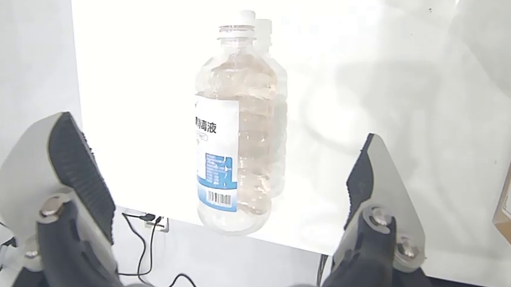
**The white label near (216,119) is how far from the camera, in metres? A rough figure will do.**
Around 0.21 m.

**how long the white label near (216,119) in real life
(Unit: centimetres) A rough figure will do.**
About 9 cm, I think.

